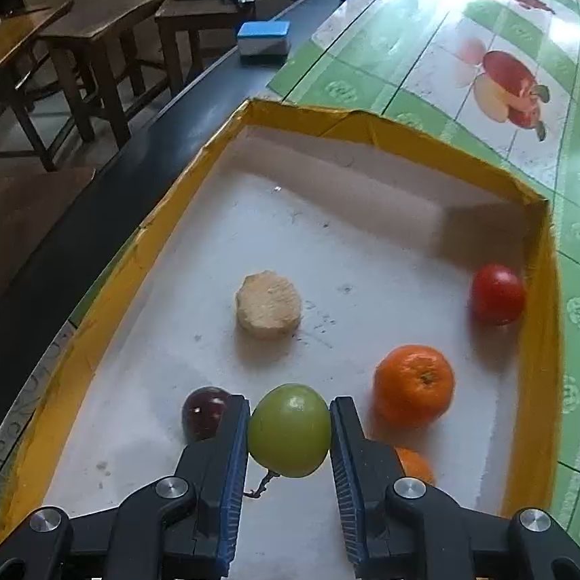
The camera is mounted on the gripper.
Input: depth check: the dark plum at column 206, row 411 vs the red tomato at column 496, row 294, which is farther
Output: red tomato
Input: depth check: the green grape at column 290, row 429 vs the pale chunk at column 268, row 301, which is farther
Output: pale chunk
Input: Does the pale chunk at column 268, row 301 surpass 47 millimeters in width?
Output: Nope.
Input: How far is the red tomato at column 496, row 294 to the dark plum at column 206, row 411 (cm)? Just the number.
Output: 14.8
